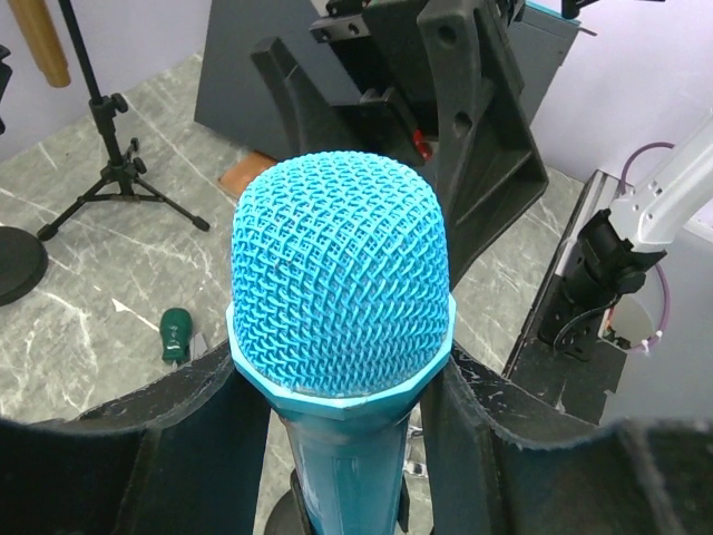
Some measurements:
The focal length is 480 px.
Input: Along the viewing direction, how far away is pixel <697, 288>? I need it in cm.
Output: Approximately 69.9 centimeters.
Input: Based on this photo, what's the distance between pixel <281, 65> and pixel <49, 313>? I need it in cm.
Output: Just about 45.3 centimeters.
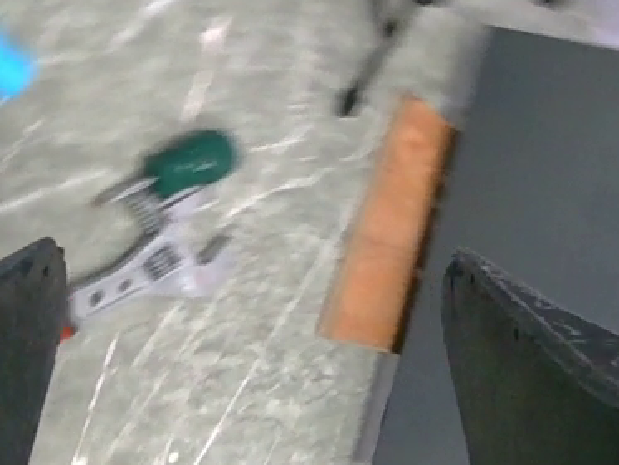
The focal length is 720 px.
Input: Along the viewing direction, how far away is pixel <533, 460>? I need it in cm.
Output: Approximately 10.0 centimeters.
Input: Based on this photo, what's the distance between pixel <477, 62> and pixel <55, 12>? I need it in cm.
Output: Just about 40.9 centimeters.
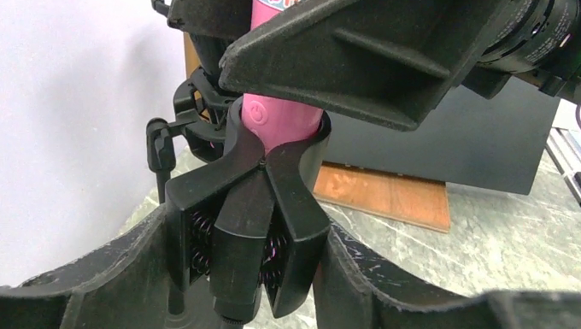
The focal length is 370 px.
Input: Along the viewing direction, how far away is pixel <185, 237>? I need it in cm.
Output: Approximately 11.2 centimeters.
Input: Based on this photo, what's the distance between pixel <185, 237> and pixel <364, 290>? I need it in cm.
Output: Just about 6.1 centimeters.
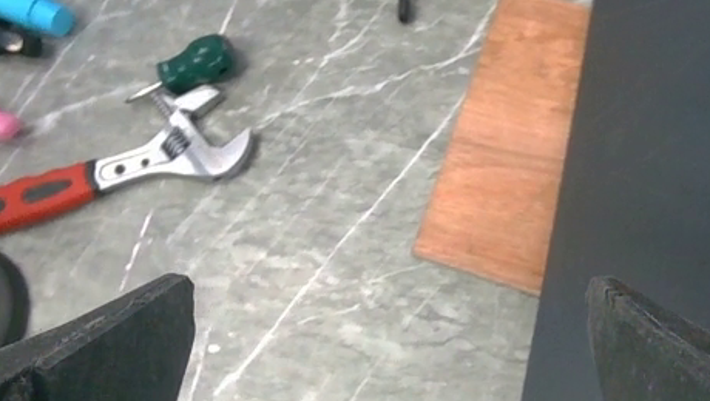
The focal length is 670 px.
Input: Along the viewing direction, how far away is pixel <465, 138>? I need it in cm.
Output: Approximately 48.6 centimeters.
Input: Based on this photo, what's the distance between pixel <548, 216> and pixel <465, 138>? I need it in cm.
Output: Just about 8.3 centimeters.
